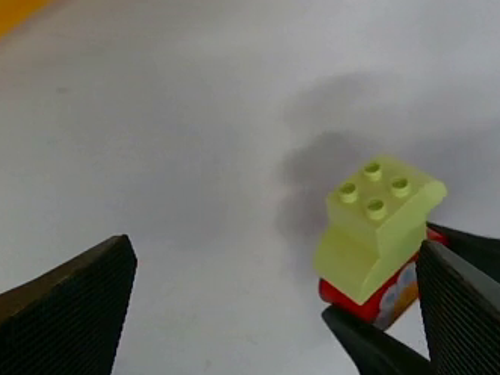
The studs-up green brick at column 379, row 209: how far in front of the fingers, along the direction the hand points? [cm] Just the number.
6.8

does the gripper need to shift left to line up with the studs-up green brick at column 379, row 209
No

